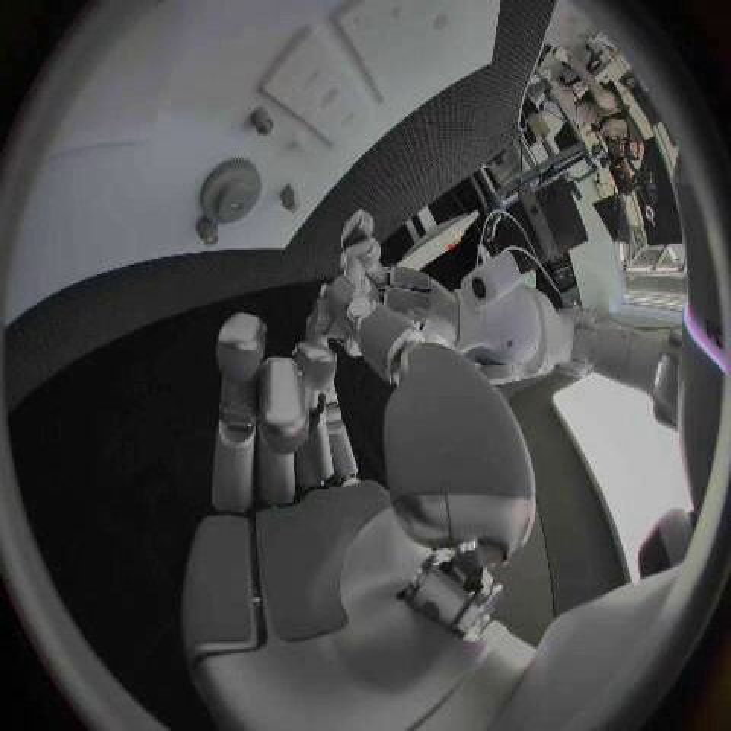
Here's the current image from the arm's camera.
hey which is further back, the spot at (290, 186) or the spot at (262, 153) Answer: the spot at (290, 186)
From the spot at (495, 203), how far is the spot at (434, 162)? Answer: about 0.853 metres
What distance is the spot at (495, 203) from the camera at? Answer: about 0.833 metres
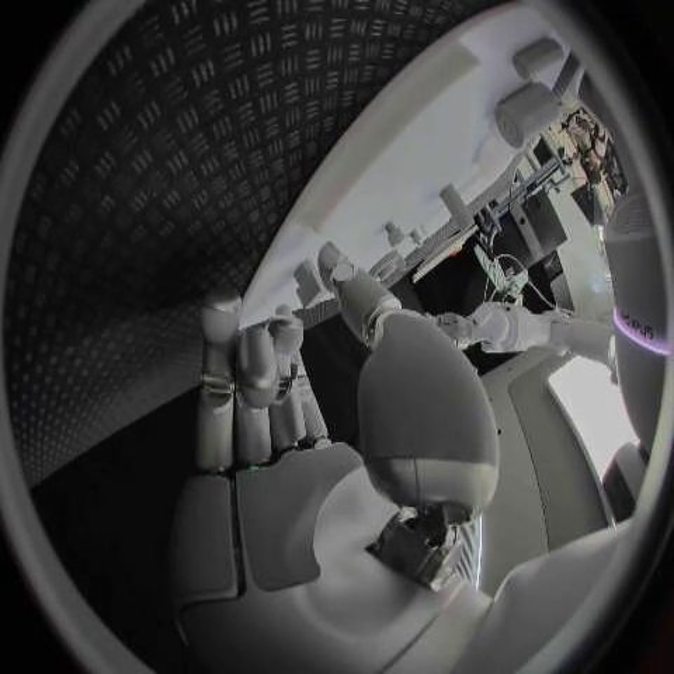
hey which is further back, the spot at (284, 236) or the spot at (466, 273) Answer: the spot at (466, 273)
From the spot at (167, 392), how far is the spot at (430, 143)? Answer: about 0.296 metres
What distance is the spot at (305, 138) from the camera at? Answer: about 0.061 metres
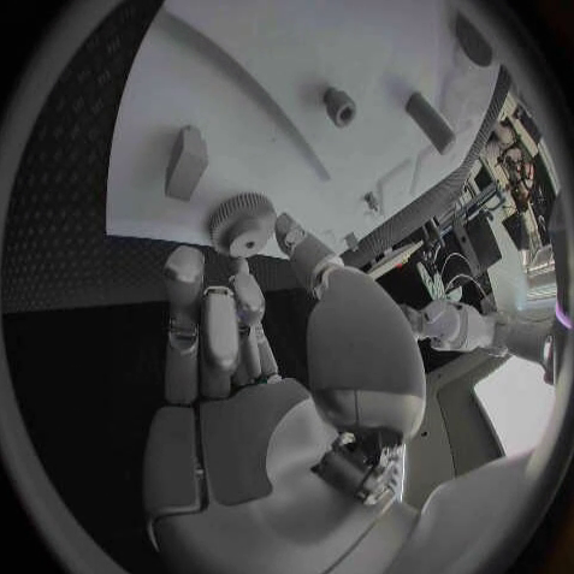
hey which is further back, the spot at (264, 122) or the spot at (260, 261) Answer: the spot at (260, 261)
From the spot at (260, 261), how far is the spot at (345, 171)? Answer: about 0.149 metres
What distance is the spot at (308, 147) from the camera at? Answer: about 0.099 metres
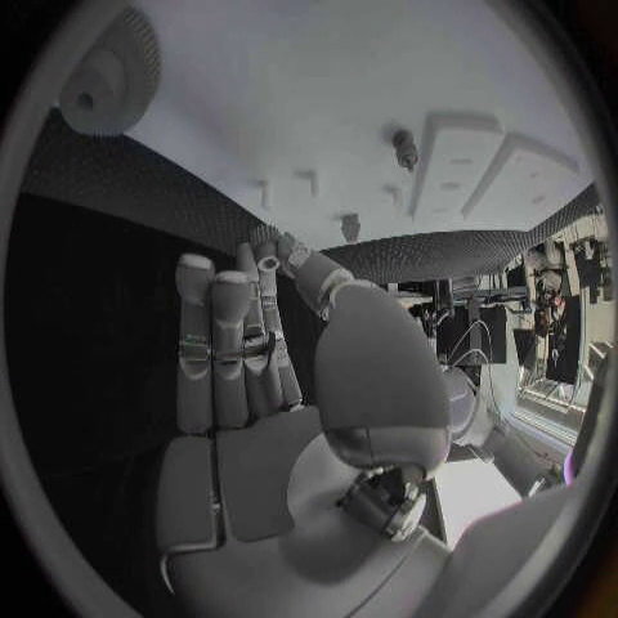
hey which is further back, the spot at (206, 234) or the spot at (287, 159) Answer: the spot at (206, 234)
From the spot at (195, 165), how far is the spot at (206, 234)? Answer: about 0.125 metres
What distance is the spot at (424, 197) from the camera at? Answer: about 0.124 metres
